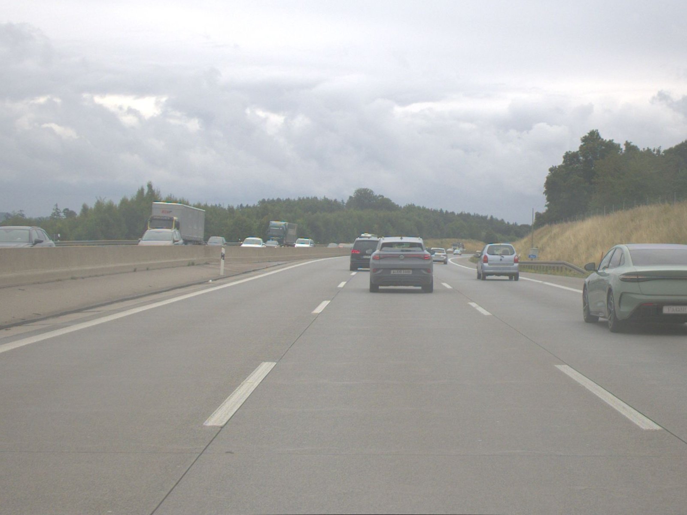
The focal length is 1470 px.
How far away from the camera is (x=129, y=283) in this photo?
1614 inches

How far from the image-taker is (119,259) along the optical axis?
45512 mm

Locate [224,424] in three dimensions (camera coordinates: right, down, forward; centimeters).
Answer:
(-96, 134, 1191)

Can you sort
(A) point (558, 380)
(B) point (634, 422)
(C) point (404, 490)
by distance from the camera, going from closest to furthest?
(C) point (404, 490)
(B) point (634, 422)
(A) point (558, 380)

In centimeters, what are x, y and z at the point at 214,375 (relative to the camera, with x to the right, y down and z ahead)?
(-139, 127, 1599)

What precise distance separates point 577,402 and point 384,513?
575 cm

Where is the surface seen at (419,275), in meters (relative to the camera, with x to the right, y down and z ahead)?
(2.08, 0.48, 40.10)

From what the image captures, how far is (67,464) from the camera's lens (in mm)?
9826

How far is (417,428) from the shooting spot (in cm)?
1177

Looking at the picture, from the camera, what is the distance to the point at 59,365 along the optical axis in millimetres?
17219

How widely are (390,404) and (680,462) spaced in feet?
12.8

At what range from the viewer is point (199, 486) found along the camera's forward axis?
29.6ft

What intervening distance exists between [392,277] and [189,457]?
30.2 meters

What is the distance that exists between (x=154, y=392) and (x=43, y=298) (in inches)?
664

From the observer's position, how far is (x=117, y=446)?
10654 mm

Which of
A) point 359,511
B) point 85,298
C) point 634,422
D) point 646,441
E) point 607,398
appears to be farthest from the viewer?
point 85,298

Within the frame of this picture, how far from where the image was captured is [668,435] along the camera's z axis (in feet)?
37.3

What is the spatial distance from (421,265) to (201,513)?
32079 mm

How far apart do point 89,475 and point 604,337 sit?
14525mm

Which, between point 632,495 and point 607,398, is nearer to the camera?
point 632,495

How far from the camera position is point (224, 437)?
11.2 meters

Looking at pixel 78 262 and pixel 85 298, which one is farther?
pixel 78 262
